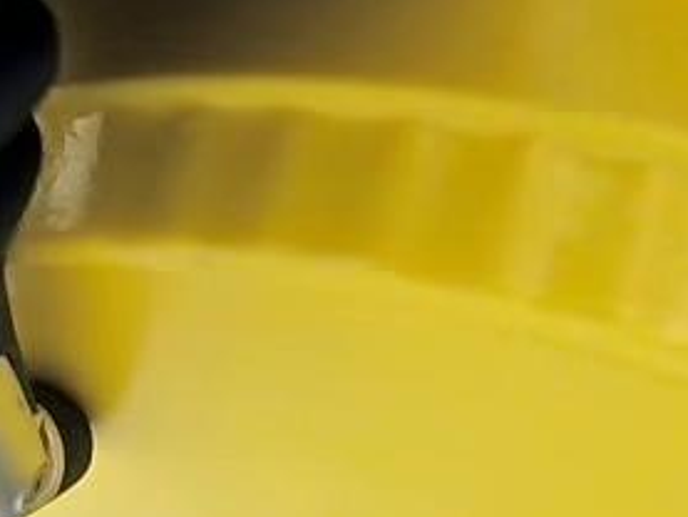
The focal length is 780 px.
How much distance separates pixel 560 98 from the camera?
0.212 feet

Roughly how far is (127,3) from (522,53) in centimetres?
4.0

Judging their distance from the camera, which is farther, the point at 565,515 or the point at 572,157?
the point at 565,515

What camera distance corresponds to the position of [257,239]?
0.219ft

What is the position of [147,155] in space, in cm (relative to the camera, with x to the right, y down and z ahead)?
(-1.9, -1.0, 7.3)

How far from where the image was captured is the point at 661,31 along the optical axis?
68 millimetres

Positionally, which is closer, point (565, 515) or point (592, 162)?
point (592, 162)

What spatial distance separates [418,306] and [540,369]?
3.1cm

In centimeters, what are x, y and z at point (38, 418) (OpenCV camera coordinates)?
(-4.3, 2.3, 10.5)

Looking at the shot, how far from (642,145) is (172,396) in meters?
0.075

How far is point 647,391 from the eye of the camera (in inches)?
3.41

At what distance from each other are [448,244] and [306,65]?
0.065 ft

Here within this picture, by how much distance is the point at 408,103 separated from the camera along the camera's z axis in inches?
2.59

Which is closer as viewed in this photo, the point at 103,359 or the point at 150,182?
the point at 150,182

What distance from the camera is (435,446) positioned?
10.8 centimetres

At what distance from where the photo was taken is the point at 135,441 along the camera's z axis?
0.126 meters

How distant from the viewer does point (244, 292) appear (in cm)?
9.0

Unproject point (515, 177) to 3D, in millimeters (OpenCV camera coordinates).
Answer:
(13, -6, 64)

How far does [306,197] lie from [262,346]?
1.47 inches

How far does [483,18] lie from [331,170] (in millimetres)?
18

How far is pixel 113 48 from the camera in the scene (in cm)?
7.7
